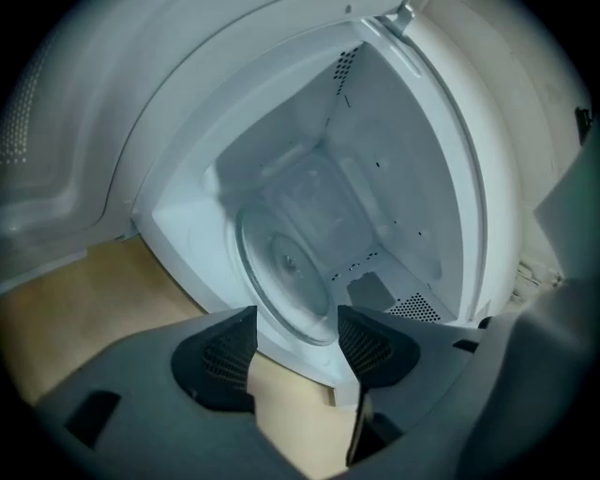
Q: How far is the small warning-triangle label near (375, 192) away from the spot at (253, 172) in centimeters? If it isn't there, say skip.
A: skip
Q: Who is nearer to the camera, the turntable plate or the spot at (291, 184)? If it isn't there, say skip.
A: The turntable plate.
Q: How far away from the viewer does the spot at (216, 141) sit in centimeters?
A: 7.0 centimeters.
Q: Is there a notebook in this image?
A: No.
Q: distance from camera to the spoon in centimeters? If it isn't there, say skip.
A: skip
